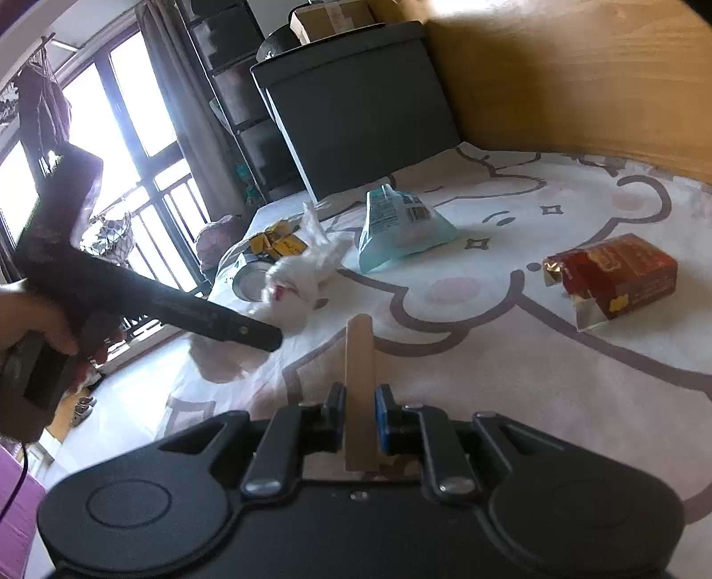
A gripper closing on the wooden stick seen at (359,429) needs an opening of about 1.1 centimetres.
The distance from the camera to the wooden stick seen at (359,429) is 11.6 centimetres.
